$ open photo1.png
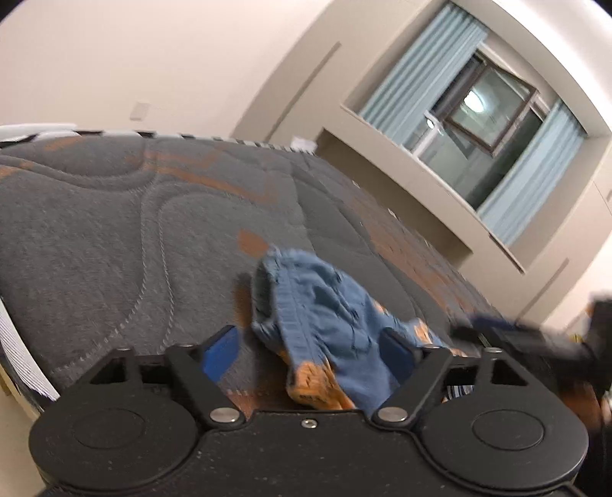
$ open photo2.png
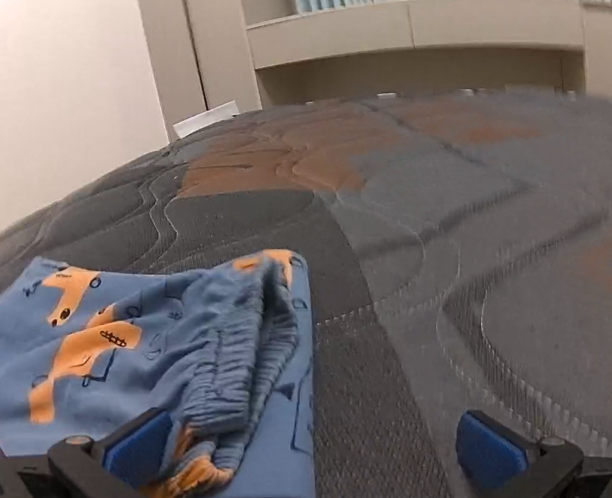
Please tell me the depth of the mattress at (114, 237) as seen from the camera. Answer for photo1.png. around 6.3 inches
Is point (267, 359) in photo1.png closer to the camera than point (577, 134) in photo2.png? yes
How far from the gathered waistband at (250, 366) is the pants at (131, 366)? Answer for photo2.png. around 2.4 inches
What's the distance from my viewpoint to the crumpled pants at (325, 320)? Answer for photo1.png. around 6.7 inches
